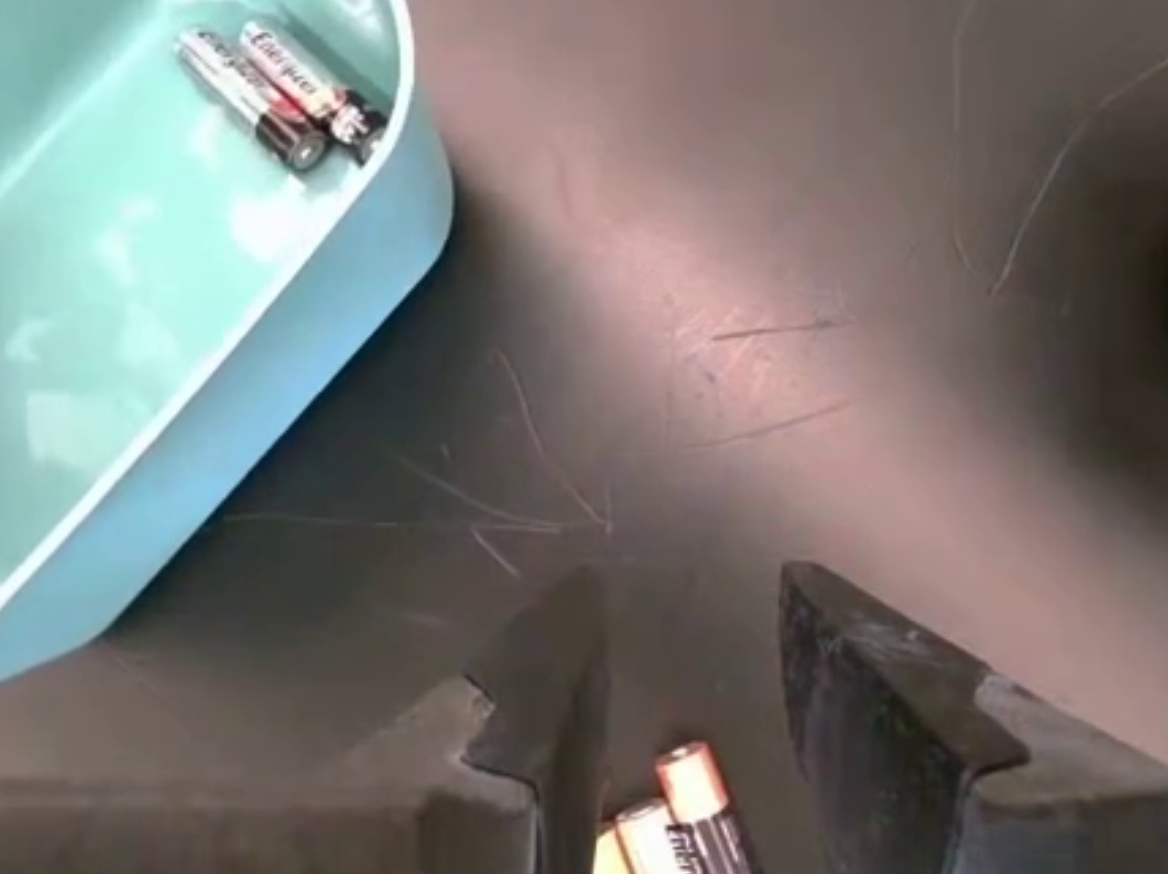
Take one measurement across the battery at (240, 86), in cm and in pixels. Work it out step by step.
Real size ≈ 5.2 cm
Edge pixels: (185, 31), (316, 162)
Size in pixels = sqrt((316 - 185)^2 + (162 - 31)^2) = 185 px
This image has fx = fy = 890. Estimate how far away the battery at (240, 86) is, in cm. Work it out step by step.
Depth = focal length * real size / size in pixels = 890 * 5.2 / 185 = 25.0 cm
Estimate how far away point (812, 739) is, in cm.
9.0
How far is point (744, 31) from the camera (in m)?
0.240
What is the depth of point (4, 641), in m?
0.181
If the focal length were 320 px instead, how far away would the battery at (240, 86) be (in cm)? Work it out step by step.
Depth = focal length * real size / size in pixels = 320 * 5.2 / 185 = 9.0 cm
